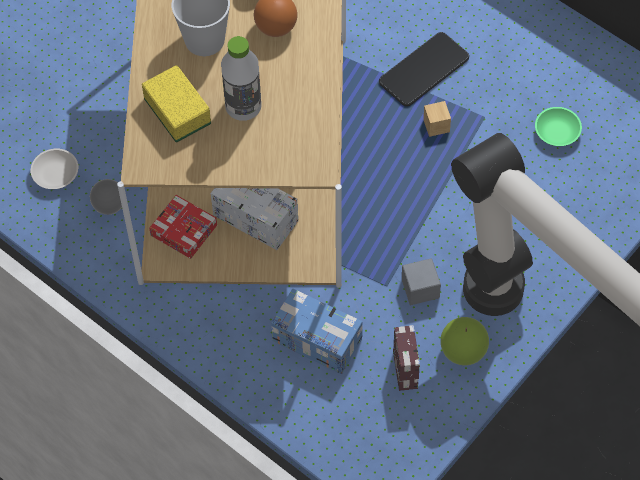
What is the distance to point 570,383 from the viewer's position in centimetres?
373.1

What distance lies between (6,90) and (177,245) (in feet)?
1.471

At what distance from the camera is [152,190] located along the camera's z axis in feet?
9.712

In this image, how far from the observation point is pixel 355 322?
9.092 ft

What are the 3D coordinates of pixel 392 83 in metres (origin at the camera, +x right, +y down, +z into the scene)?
(0.124, -0.267, 3.057)

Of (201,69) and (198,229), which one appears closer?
(201,69)

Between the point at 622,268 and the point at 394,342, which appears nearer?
the point at 622,268

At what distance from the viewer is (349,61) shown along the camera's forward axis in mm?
3091

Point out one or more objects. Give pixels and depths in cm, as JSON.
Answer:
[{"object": "box", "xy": [183, 226], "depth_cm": 289.5}]

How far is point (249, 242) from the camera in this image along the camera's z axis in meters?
2.909

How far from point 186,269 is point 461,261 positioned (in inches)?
17.51

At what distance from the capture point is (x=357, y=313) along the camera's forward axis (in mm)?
2851

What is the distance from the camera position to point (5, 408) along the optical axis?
10.267ft

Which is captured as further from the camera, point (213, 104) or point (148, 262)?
point (148, 262)

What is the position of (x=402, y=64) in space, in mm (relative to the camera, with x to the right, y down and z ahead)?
(142, -302, 3076)

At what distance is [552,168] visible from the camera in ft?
9.780

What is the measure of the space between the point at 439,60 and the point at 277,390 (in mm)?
675

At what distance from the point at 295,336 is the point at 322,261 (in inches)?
6.78
